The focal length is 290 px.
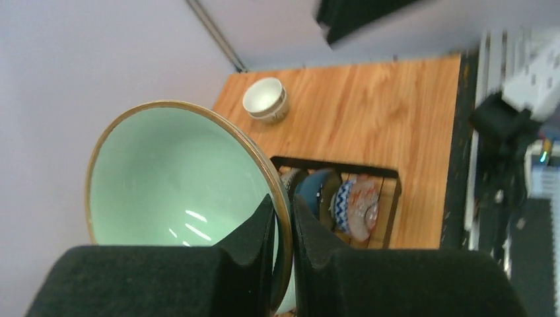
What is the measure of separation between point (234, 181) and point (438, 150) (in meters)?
0.536

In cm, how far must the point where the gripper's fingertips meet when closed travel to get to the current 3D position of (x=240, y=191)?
2.7

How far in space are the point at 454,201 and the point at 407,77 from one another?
1.069ft

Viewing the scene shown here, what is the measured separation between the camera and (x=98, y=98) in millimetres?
655

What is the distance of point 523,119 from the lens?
1.301 feet

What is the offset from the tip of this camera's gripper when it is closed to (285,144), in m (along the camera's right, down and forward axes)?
(0.002, -0.061, 0.598)

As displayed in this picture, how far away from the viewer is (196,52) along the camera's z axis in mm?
877

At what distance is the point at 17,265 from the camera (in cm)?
55.9

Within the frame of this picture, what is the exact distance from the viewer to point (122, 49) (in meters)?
0.691

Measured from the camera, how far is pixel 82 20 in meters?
0.614

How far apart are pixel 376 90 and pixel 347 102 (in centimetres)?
7.5

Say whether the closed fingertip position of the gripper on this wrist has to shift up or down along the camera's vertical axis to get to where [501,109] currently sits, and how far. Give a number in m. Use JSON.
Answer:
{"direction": "up", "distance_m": 0.095}

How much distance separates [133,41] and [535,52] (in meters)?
0.919

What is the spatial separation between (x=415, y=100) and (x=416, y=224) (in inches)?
11.46

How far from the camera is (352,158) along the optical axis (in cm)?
64.8

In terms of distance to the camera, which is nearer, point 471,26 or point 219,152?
point 219,152

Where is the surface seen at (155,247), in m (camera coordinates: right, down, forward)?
(-0.015, 0.010, 0.034)

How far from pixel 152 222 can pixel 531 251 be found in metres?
0.541

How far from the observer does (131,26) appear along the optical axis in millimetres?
704

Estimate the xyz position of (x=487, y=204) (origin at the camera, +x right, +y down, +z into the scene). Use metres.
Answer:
(0.352, 0.075, 0.490)

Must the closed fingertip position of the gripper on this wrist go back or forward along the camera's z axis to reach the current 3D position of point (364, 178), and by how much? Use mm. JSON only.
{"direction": "forward", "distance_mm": 381}

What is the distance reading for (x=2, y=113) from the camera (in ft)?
1.712

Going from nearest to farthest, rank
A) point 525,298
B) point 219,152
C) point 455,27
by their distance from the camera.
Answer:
point 219,152, point 525,298, point 455,27

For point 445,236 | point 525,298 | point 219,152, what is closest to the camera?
point 219,152

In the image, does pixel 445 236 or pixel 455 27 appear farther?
pixel 455 27

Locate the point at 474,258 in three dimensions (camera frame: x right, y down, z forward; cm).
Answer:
(2.2, 1.1, 3.3)

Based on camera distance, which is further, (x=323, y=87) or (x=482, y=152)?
(x=323, y=87)
